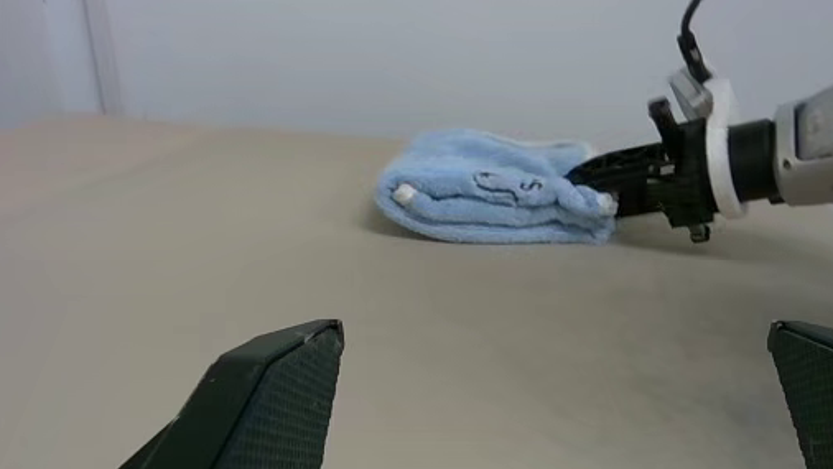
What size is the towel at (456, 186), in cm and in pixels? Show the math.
Physical size ≈ 13.4 cm
Endpoints: (377, 186), (586, 186)
Size in pixels = 586 - 377 = 209 px
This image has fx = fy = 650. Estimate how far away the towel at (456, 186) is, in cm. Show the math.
Distance = focal length · physical size / size in pixels = 650 · 13.4 / 209 = 41.7 cm
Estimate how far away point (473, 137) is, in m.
0.471
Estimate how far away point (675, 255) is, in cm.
41.3
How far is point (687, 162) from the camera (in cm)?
38.9
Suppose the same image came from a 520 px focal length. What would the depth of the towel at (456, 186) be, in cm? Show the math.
Distance = focal length · physical size / size in pixels = 520 · 13.4 / 209 = 33.3 cm
